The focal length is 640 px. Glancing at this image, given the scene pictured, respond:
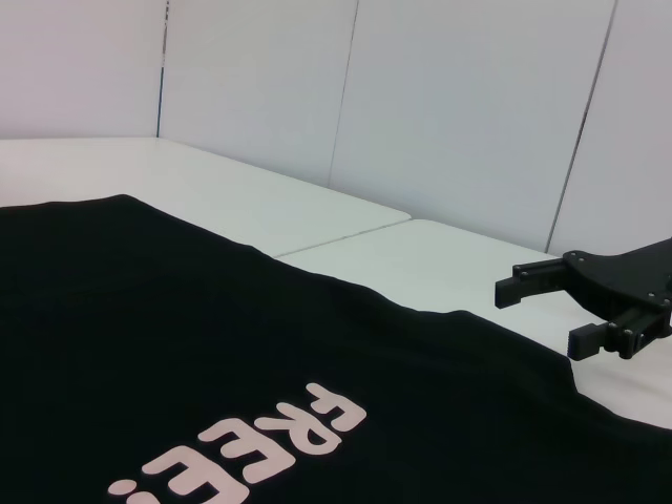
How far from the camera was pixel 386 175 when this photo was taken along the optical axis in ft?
3.181

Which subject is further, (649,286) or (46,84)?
(46,84)

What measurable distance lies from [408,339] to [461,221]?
45.0 centimetres

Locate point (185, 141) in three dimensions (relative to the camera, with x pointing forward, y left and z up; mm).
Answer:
(1149, 257, 205)

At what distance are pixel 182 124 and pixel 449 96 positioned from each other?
498 mm

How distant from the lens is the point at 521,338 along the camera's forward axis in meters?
0.528

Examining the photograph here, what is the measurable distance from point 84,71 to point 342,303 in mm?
695

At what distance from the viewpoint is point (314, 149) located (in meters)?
1.026

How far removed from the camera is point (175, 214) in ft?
2.462

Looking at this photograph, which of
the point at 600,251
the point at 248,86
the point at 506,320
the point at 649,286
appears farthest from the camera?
the point at 248,86

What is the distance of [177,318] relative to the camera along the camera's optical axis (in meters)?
0.488

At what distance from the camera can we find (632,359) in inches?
22.32

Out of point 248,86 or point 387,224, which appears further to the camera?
point 248,86

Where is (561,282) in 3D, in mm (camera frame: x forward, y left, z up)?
(478, -173, -21)

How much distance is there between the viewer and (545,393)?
451 mm

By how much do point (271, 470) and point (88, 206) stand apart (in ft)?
1.543

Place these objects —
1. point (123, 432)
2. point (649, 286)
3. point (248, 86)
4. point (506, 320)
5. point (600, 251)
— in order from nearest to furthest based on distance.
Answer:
point (123, 432) → point (649, 286) → point (506, 320) → point (600, 251) → point (248, 86)

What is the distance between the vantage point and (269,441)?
36.1cm

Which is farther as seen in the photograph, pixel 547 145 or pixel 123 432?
pixel 547 145

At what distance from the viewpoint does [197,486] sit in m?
0.316

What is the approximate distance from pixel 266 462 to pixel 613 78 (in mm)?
666

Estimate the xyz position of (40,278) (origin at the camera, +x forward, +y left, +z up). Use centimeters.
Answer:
(51.3, 22.9, -1.9)

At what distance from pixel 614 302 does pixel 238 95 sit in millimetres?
782
